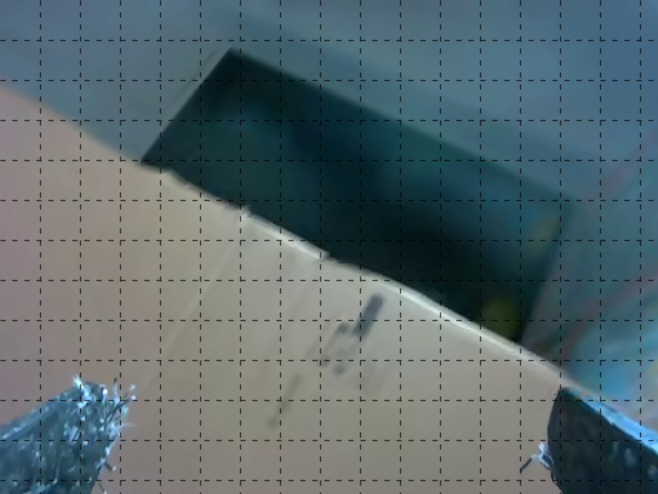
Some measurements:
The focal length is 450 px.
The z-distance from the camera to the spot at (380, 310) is 64cm.
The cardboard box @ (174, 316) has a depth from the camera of 65cm.
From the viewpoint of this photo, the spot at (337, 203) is 246cm away.
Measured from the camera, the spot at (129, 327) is 64cm away.
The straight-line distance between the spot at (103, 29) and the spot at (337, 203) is 186cm.
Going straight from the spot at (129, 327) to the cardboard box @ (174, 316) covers 7cm.
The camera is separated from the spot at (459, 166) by 256cm.
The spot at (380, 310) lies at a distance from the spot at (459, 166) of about 212cm.
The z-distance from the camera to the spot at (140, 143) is 248cm.
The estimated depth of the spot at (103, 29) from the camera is 276cm.
